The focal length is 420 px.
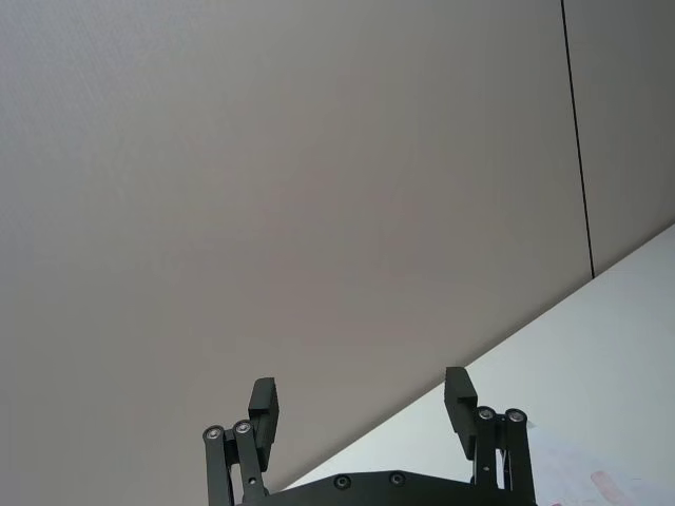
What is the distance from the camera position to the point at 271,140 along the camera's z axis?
0.300 m

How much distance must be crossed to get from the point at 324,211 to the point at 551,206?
312 mm

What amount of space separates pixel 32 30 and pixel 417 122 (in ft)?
0.902

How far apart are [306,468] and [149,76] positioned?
13.38 inches

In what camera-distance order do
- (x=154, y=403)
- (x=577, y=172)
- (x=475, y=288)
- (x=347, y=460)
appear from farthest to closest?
(x=577, y=172)
(x=475, y=288)
(x=347, y=460)
(x=154, y=403)

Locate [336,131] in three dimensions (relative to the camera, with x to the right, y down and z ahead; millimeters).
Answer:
(0, -97, 326)

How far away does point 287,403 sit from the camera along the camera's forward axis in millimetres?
357

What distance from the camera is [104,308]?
268 millimetres

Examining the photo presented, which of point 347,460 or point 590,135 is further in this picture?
point 590,135

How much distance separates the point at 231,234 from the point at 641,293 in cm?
43.7

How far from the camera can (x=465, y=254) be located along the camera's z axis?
1.428ft

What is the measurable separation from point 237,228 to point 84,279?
0.103 metres

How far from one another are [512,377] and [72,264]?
1.190ft

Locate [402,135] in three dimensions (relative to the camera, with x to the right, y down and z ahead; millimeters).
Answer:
(57, -103, 359)

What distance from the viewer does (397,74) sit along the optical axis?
0.342m

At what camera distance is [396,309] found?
400 mm

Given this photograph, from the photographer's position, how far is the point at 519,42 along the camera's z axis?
0.408 meters

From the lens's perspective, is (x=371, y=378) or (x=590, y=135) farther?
(x=590, y=135)

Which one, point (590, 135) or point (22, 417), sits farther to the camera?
point (590, 135)

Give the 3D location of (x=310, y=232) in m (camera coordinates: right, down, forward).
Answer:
(-0.021, -0.018, 0.334)

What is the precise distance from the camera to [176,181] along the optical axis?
274 millimetres

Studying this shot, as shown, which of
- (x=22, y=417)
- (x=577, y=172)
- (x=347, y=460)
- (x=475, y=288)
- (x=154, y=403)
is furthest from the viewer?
(x=577, y=172)

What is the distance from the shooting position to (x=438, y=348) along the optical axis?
0.443 metres
